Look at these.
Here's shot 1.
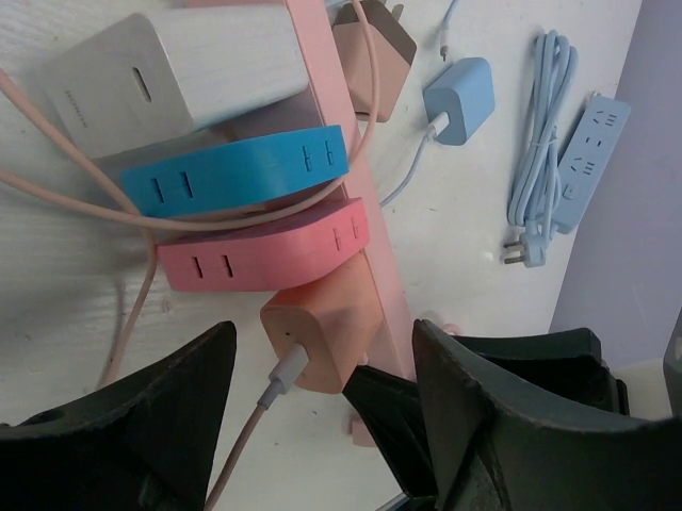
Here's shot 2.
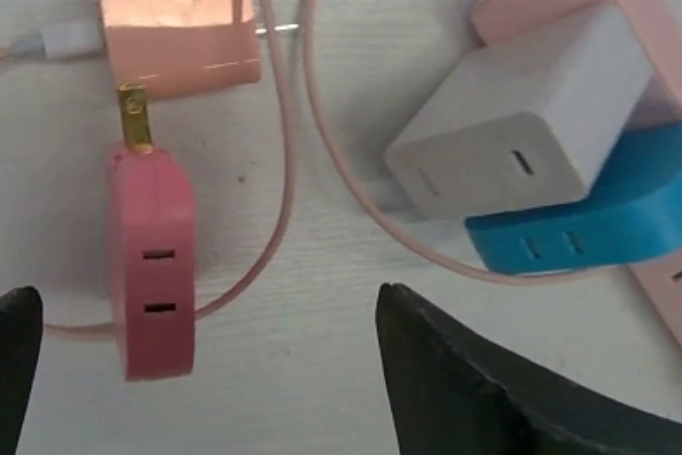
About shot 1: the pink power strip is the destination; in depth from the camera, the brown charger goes closer
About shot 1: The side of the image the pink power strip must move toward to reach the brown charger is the right.
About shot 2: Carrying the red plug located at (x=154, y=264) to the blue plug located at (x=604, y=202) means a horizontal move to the right in the frame.
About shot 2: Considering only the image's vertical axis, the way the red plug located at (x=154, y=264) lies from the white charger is down.
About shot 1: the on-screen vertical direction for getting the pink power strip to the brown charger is up
